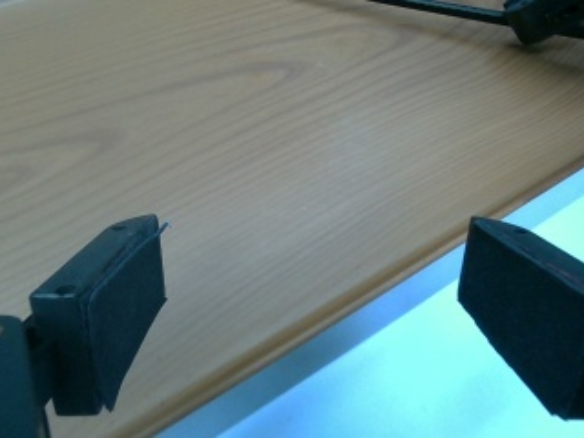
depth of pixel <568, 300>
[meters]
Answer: 0.070
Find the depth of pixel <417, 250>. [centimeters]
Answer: 15.8
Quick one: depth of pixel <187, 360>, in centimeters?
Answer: 13.0
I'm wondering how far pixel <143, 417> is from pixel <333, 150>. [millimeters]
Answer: 129
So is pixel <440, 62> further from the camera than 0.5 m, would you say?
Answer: No
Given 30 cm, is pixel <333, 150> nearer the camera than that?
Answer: Yes
